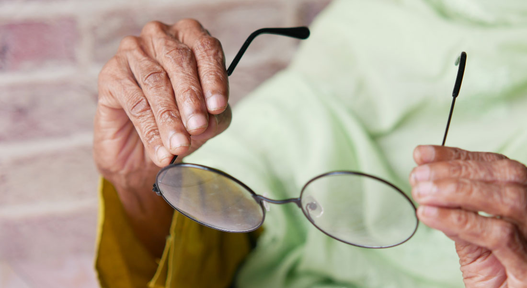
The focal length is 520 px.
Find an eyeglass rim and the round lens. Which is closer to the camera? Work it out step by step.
Eyeglass rim: pixel (299, 198), depth ≈ 23.4 cm
Round lens: pixel (359, 209), depth ≈ 26.9 cm
Compare the depths: 23.4 < 26.9
Answer: eyeglass rim
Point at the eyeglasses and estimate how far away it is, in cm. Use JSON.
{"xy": [317, 198], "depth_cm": 24.2}
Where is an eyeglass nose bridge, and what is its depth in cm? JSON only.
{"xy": [280, 201], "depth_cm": 22.3}
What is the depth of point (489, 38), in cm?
26.9
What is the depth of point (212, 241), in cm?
30.3
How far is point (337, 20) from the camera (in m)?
0.311
